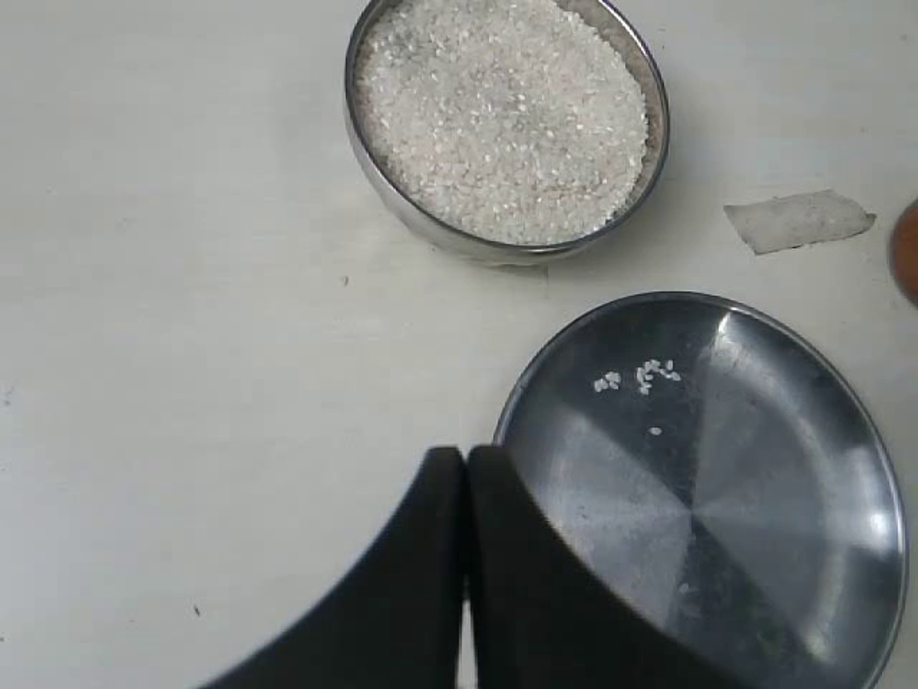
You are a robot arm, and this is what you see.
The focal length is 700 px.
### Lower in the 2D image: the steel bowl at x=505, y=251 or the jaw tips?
the jaw tips

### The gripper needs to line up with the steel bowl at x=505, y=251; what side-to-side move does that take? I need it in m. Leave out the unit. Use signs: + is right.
+0.017

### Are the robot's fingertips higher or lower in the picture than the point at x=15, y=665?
higher

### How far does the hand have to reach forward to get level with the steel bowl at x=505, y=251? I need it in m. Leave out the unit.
0.159

